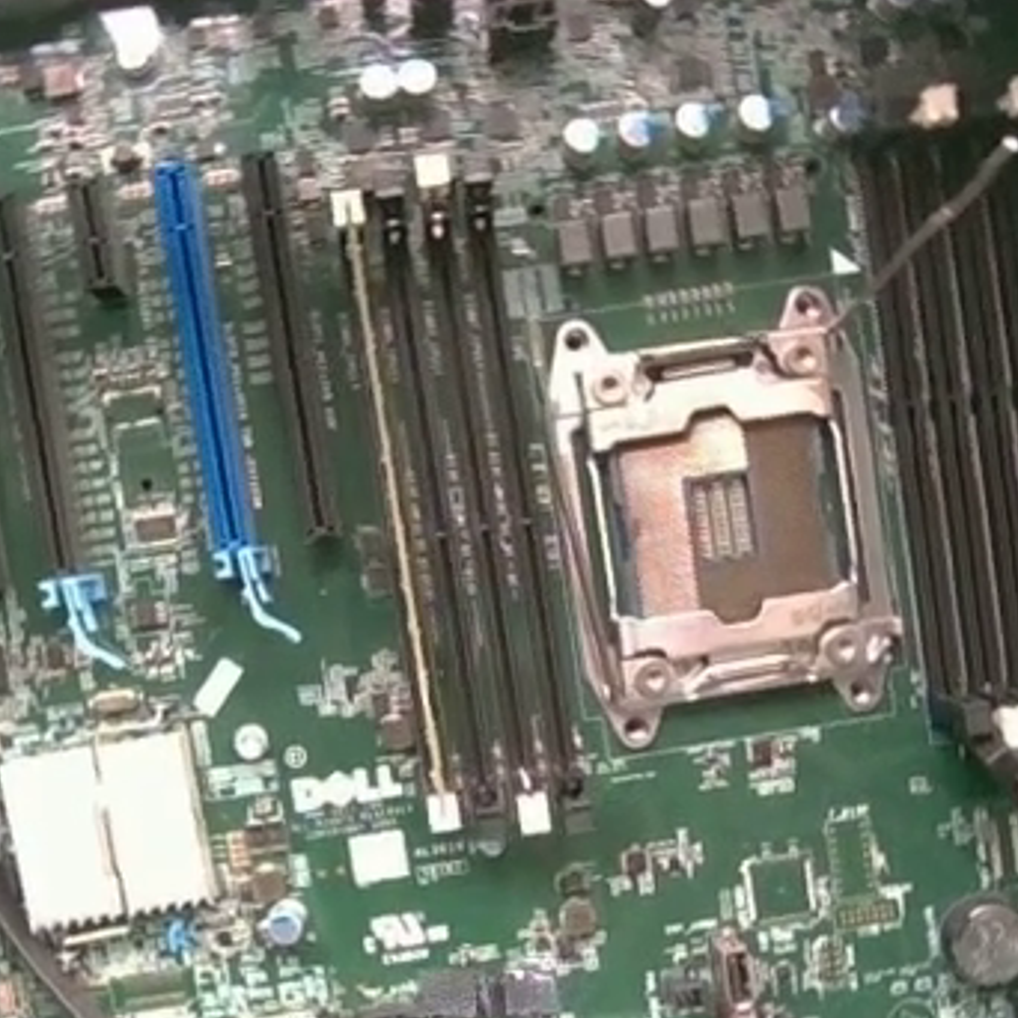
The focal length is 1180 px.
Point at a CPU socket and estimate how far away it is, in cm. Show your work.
Position in the image: (715, 468)
Endpoints: (695, 342), (748, 693)
Span in the image = √((748 - 695)² + (693 - 342)²) = 355 px
Actual span ≈ 8.5 cm
Distance = focal length · actual span / span in the image = 1180 · 8.5 / 355 = 28.3 cm
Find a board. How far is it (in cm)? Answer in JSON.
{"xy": [796, 820], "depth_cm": 29.1}
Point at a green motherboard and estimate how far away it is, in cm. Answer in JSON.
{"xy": [293, 552], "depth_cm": 28.6}
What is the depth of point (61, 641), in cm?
28.7
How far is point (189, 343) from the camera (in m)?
0.27
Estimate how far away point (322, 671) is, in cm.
28.8
